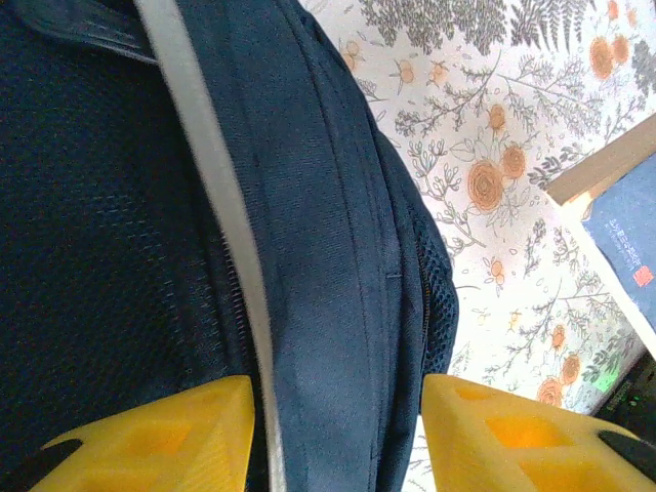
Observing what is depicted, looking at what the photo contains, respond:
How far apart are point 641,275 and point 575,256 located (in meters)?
0.26

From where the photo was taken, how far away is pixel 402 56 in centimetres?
26.4

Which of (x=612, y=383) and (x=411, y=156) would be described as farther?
(x=612, y=383)

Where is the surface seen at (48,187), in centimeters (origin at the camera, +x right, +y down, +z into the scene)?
(-6.0, -1.3, 8.3)

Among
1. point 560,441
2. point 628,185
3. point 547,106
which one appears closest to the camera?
point 560,441

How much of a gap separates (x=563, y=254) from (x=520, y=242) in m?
0.06

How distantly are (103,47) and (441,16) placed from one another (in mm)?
259

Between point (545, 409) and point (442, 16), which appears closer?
point (545, 409)

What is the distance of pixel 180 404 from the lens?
0.08 m

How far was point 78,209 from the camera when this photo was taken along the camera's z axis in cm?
8.6

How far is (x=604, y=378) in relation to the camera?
397 mm

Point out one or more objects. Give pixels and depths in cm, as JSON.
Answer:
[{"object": "student bag", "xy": [103, 256], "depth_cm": 8.8}]

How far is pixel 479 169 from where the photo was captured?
0.30 metres

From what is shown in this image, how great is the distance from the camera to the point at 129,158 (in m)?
0.09

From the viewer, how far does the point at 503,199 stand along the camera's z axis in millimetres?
317

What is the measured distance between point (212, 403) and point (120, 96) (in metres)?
0.07

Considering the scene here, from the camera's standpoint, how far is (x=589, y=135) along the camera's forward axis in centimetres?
37.9

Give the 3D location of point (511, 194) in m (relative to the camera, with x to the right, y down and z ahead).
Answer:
(0.146, -0.042, 0.322)
